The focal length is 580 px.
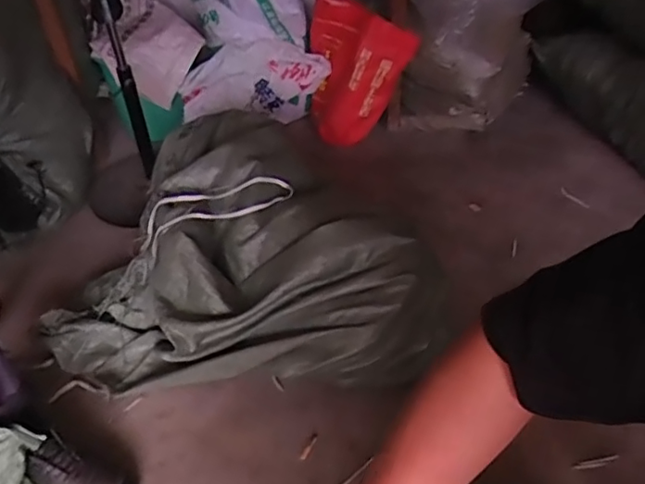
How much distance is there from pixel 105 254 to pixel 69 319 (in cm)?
32.7

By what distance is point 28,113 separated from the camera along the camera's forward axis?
5.063 ft

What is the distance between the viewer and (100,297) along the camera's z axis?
51.02 inches

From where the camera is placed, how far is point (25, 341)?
48.66 inches

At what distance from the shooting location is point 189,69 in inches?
76.68

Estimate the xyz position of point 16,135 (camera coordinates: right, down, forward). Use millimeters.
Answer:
(-800, -278, 1542)

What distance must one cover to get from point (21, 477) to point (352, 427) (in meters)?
0.56

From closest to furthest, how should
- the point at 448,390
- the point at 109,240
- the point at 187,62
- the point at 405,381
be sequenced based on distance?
the point at 448,390 → the point at 405,381 → the point at 109,240 → the point at 187,62

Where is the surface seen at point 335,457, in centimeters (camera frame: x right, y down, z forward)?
(2.3, 39.1, 104.5)

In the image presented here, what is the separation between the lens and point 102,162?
1.92m

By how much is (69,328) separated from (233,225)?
406 mm

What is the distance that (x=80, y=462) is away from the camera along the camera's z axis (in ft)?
3.24

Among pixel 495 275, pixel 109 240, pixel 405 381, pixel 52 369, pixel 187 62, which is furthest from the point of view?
pixel 187 62

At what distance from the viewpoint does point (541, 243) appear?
1478 millimetres

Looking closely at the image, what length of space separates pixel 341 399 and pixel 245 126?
2.373 ft

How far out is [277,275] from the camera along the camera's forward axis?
1029mm

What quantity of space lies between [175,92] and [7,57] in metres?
0.55

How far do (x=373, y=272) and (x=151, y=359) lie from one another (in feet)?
1.69

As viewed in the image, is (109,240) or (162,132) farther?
(162,132)

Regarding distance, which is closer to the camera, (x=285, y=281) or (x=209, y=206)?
(x=285, y=281)

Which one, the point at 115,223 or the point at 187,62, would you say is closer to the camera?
the point at 115,223

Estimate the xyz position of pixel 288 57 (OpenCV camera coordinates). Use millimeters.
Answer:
(-116, -635, 2014)

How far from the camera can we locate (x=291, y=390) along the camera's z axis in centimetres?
113.6
